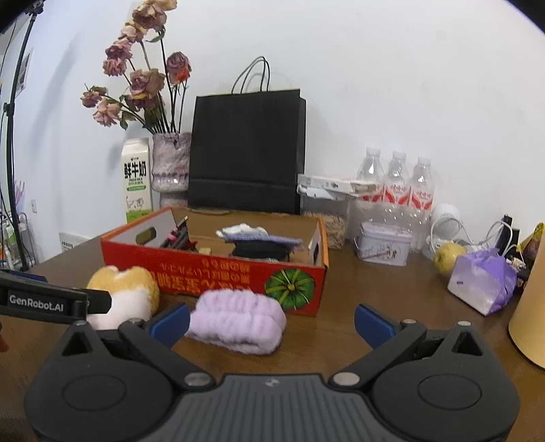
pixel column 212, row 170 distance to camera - 0.535 meters
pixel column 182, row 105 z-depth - 0.605 meters
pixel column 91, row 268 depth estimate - 0.373 meters
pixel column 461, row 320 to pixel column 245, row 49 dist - 0.752 meters
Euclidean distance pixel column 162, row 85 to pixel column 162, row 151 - 0.161 meters
